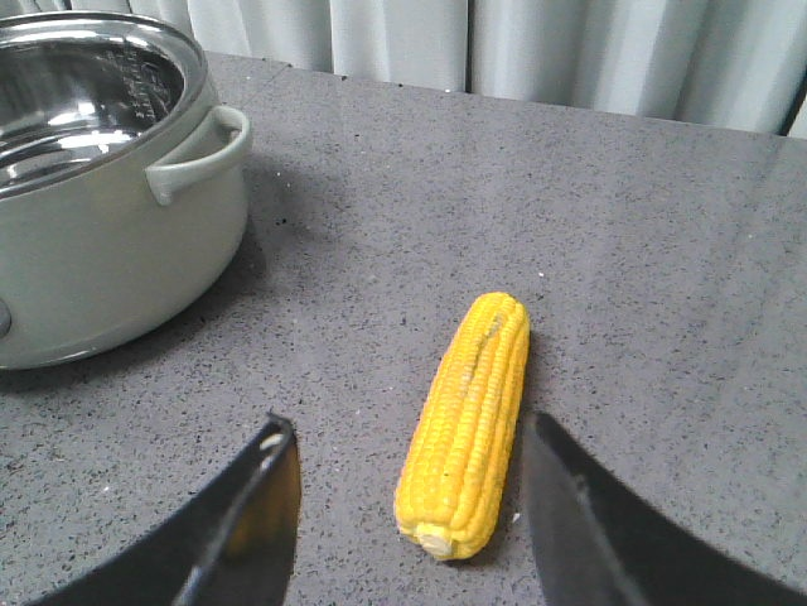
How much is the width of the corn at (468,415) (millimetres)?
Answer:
I'd put it at 47 millimetres.
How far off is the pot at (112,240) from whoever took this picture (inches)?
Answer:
The camera is 13.1 inches from the pot at (112,240).
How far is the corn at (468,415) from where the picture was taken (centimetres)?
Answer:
Somewhere near 29.8 centimetres.
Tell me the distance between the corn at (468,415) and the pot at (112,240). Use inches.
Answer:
Close to 8.3 inches.
